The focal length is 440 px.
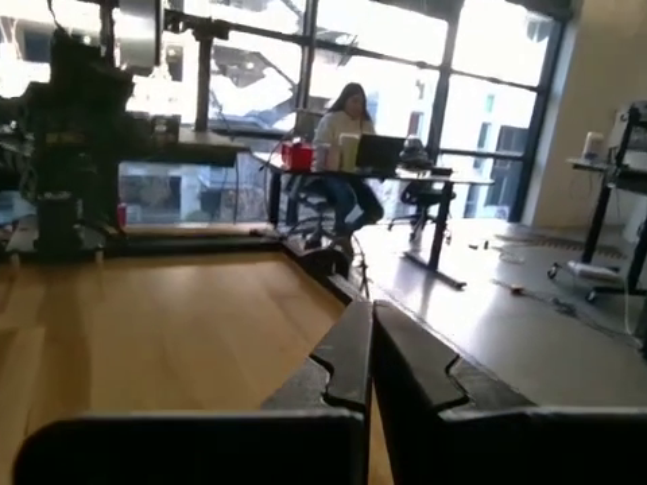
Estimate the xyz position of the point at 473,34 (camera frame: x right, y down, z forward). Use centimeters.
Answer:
(153.4, -212.4, 442.9)

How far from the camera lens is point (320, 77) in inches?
156.38

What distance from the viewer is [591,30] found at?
179.45 inches

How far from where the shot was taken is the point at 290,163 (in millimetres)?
2723

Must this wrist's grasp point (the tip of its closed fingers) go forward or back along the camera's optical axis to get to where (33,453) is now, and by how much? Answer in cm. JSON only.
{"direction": "back", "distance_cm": 7.3}

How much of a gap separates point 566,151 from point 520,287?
239.3 centimetres

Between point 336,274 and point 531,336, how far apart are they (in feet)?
7.575

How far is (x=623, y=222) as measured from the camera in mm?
4718

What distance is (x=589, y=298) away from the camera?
3.176m

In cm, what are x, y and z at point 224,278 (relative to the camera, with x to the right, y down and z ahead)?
(-15.2, 5.5, 67.9)

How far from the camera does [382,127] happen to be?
438.4 centimetres

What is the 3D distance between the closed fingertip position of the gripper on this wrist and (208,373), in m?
0.365

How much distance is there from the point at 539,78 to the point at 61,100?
537.1 cm

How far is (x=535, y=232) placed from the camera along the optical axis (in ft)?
16.977

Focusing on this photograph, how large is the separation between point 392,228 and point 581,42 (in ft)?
9.258

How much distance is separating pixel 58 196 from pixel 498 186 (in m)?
5.190

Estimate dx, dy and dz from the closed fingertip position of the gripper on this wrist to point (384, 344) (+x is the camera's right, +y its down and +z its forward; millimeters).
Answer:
(-1, 1, -24)

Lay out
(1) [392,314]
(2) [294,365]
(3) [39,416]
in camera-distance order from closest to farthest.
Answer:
(1) [392,314] → (3) [39,416] → (2) [294,365]

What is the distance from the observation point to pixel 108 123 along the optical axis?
0.565m

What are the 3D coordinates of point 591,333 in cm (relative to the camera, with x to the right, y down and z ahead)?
(168.1, 57.2, 269.8)

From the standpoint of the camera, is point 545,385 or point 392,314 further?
point 545,385

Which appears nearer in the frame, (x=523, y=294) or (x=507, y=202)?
(x=523, y=294)

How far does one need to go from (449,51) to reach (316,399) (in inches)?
191.18

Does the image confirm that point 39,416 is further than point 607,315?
No

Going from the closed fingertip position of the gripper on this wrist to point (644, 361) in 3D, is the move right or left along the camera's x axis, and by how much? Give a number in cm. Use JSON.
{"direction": "right", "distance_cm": 180.5}

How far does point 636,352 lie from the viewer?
251.6cm

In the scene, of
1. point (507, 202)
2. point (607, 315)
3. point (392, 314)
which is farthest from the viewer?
point (507, 202)
